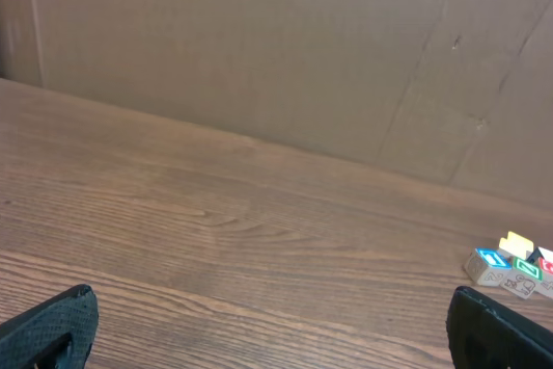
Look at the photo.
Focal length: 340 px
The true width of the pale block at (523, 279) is 3.3 centimetres.
